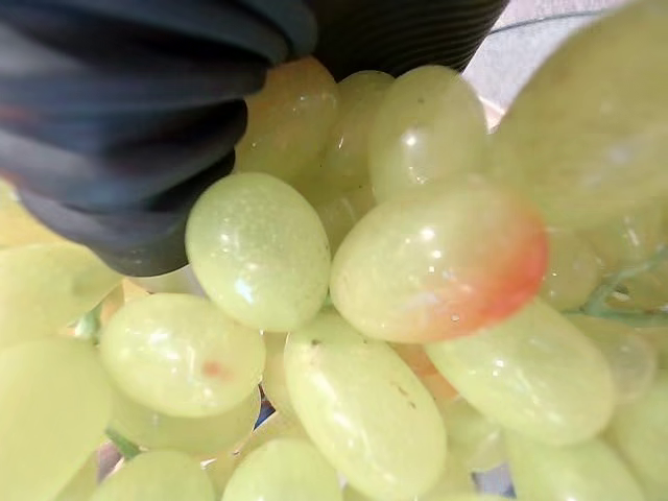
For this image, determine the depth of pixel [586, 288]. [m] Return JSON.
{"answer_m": 0.074}
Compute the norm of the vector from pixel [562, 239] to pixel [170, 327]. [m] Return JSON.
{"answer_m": 0.083}
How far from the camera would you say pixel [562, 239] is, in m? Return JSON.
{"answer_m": 0.069}
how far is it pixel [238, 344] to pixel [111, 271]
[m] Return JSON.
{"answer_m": 0.036}
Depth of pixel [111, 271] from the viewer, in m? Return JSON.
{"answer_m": 0.076}
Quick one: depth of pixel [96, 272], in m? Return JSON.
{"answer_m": 0.075}
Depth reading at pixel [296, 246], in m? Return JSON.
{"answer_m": 0.063}
